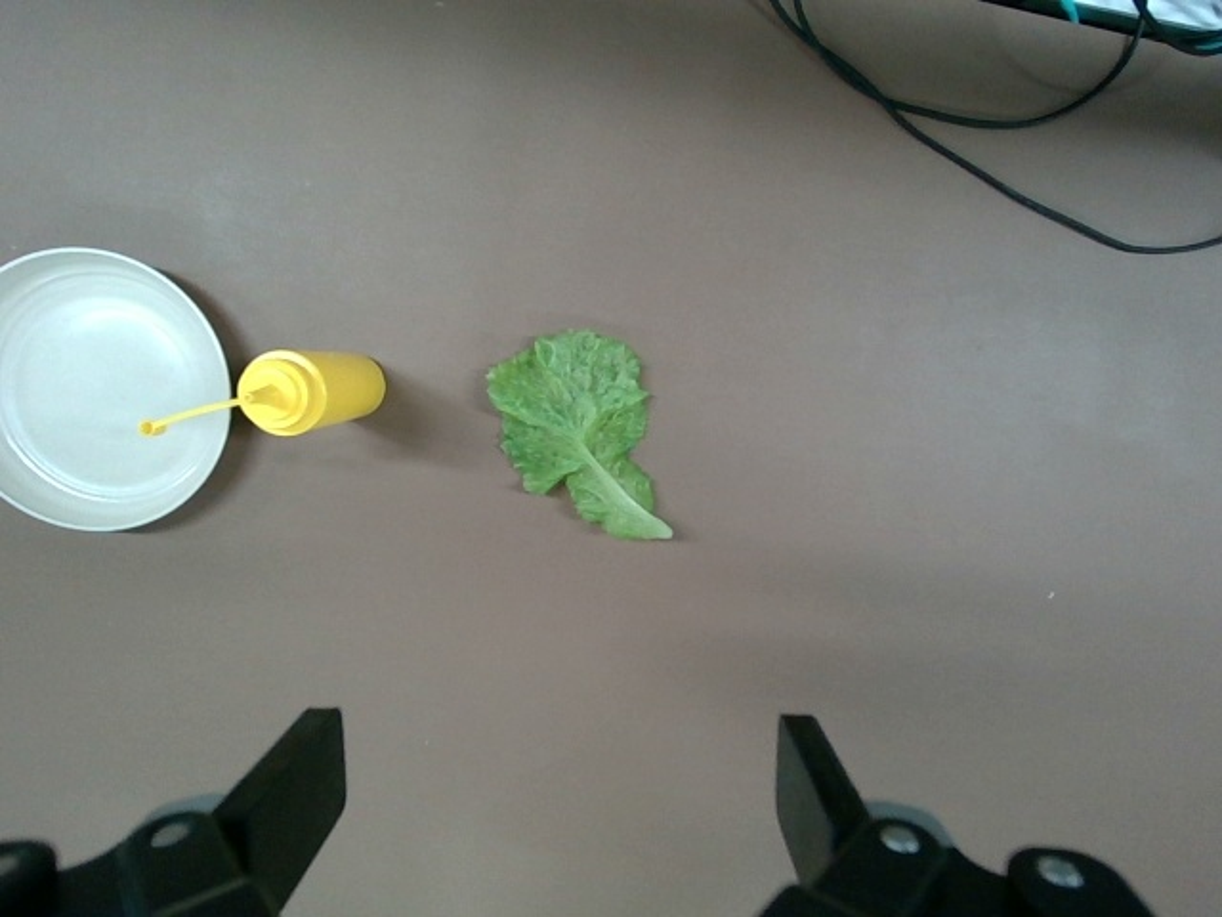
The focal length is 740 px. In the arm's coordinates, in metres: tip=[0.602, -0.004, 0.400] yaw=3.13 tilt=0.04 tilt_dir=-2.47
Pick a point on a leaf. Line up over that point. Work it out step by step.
Leaf: pixel (569, 400)
Where the gripper would land: (580, 496)
Error right in the image ≈ -0.006 m
Error up in the image ≈ 0.070 m
Image right, in the arm's axes = (cos(yaw), sin(yaw)) = (cos(3.13), sin(3.13)) = (-1.000, 0.012)
Image up, in the arm's axes = (-sin(yaw), cos(yaw)) = (-0.012, -1.000)
Move = error right · image right + error up · image up = -0.006 · (-1.000, 0.012) + 0.070 · (-0.012, -1.000) = (0.005, -0.070) m
Goal = tip + move = (0.602, -0.004) + (0.005, -0.070) = (0.607, -0.074) m
Length of the move = √(0.005² + (-0.070)²) = 0.070 m
Lined up before the move (within 0.02 m)? 0.070 ≥ 0.02, so no
